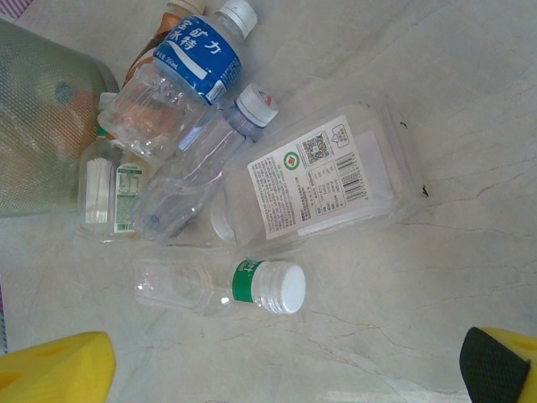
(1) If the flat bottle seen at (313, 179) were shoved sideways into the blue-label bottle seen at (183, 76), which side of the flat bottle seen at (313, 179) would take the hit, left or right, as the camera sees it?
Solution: Left.
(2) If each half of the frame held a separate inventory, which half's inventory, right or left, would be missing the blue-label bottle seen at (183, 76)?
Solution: Right.
